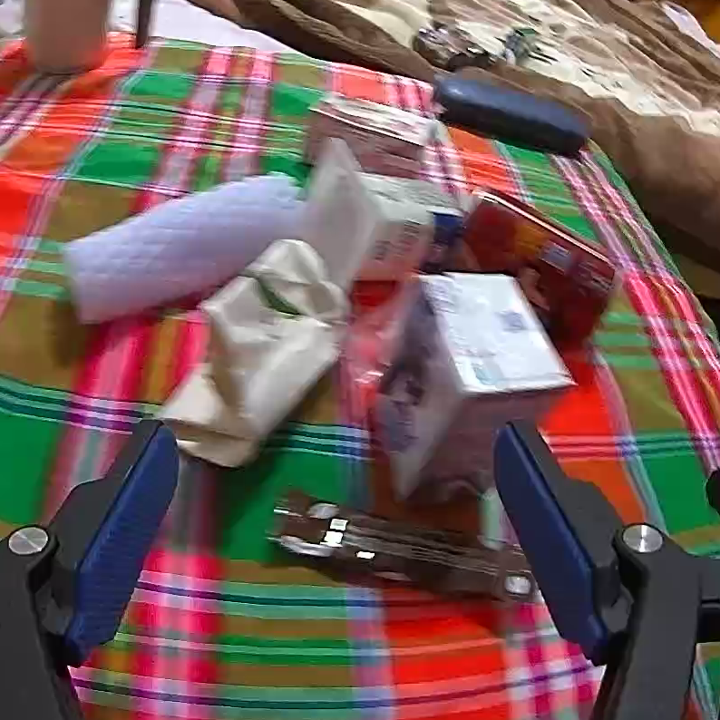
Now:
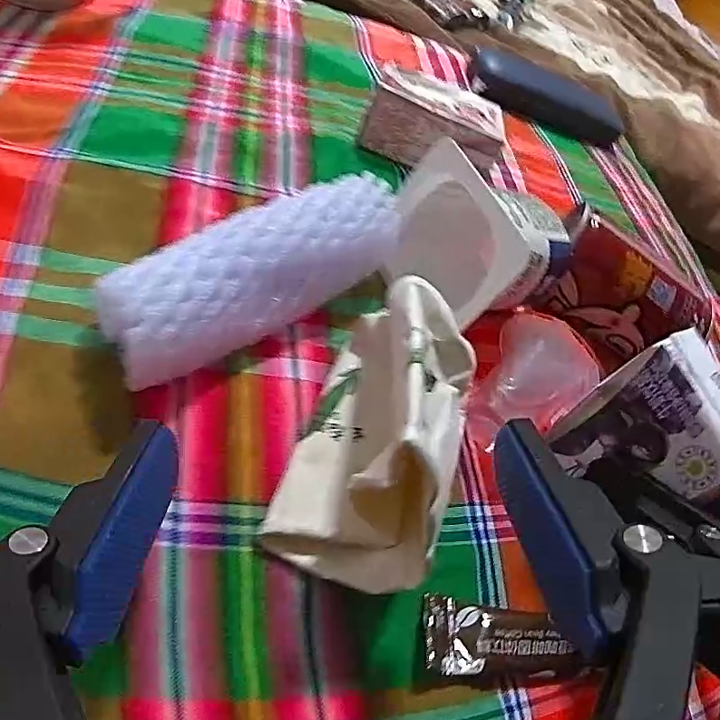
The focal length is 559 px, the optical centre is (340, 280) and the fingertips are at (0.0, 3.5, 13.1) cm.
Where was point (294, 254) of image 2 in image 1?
[205, 228]
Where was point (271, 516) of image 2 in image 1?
[167, 410]
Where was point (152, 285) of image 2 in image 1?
[94, 248]
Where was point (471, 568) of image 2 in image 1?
[333, 475]
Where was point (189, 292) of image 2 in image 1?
[121, 253]
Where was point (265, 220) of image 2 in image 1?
[181, 205]
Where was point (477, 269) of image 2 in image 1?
[353, 235]
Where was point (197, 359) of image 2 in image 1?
[131, 304]
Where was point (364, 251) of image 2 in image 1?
[269, 227]
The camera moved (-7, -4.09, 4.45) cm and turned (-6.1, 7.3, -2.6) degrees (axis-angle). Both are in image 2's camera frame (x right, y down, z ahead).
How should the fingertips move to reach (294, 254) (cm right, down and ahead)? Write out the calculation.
Same point in image 1: (205, 228)
Lens distortion: small
With the camera's turn undone = (205, 228) rotated by (6.1, -7.3, 2.6) degrees = (128, 156)
Disparity in x = 128 - 294 = -166 px
Pixels from centre = 128 - 340 = -212 px
Depth = (focal length * move right - pixels from centre * move ahead) / disparity = (559 * (-7) - (-212) * 4.45) / (-166) = (-3913 - (-943.4)) / (-166) = -2969.6 / (-166) = 17.9 cm
Right of the camera = (x - centre x) * depth / focal length = (294 - 340) * 17.9 / 559 = -1.5 cm
Down from the camera = (y - centre y) * depth / focal length = (254 - 280) * 17.9 / 559 = -0.8 cm
From the fingertips = (right, down, depth) - fingertips = (-1.5, -0.8, 17.9) - (0.0, 3.5, 13.1) = (-1.5, -4.3, 4.8) cm
Is that point where the fingertips would close? no
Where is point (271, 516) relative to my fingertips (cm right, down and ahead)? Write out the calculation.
Same point in image 1: (167, 410)
Lens distortion: significant, but it mostly cancels in the depth
With the camera's turn undone = (167, 410) rotated by (6.1, -7.3, 2.6) degrees = (85, 344)
Disparity in x = 85 - 271 = -186 px
Pixels from centre = 85 - 340 = -255 px
Depth = (focal length * move right - pixels from centre * move ahead) / disparity = (559 * (-7) - (-255) * 4.45) / (-186) = (-3913 - (-1134.75)) / (-186) = -2778.25 / (-186) = 14.9 cm
Right of the camera ≈ -2.0 cm
Down from the camera ≈ 6.7 cm
From the fingertips = (right, down, depth) - fingertips = (-2.0, 6.7, 14.9) - (0.0, 3.5, 13.1) = (-2.0, 3.2, 1.8) cm
Is that point where the fingertips would close? no
